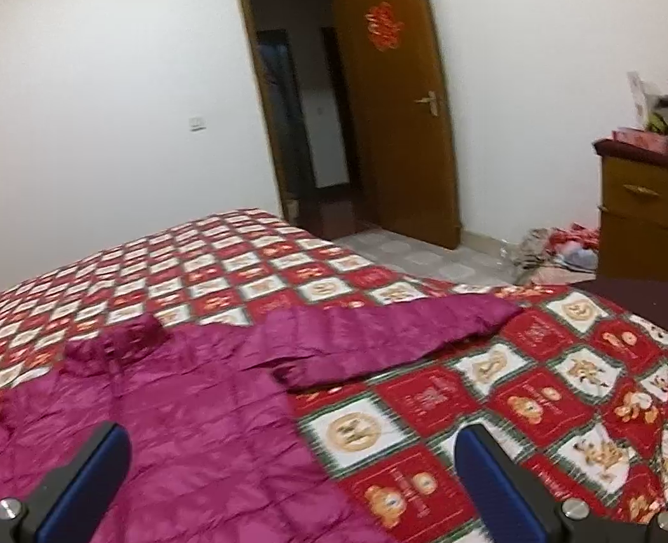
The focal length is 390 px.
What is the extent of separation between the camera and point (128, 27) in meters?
1.740

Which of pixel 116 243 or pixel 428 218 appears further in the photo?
pixel 428 218

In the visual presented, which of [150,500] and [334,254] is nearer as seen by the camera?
[150,500]

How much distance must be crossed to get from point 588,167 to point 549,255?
49.6cm

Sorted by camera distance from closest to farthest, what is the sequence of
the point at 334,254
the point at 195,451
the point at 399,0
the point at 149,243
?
the point at 195,451, the point at 334,254, the point at 149,243, the point at 399,0

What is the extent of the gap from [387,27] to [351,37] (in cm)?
39.7

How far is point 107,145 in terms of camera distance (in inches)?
73.33

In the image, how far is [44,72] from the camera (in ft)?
5.006

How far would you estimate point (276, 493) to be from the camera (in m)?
0.287

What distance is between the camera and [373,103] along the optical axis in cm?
266.1

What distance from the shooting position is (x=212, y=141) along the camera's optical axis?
7.325 feet

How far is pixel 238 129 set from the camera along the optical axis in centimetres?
231.2

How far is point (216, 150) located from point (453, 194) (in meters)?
1.488

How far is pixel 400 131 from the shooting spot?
253.1 cm

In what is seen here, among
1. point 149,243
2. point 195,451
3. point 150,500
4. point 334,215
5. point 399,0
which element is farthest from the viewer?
point 334,215

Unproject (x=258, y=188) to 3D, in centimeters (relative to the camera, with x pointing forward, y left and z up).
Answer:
(247.2, 47.9, 54.4)

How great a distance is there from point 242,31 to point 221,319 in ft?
7.427

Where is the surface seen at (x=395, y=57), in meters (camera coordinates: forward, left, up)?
(2.290, -0.435, 1.413)

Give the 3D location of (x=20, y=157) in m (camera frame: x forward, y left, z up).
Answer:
(1.558, 1.663, 0.690)

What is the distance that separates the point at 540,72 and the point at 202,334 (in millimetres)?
1923

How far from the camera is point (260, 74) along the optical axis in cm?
228.3

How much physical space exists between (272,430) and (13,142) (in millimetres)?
2210
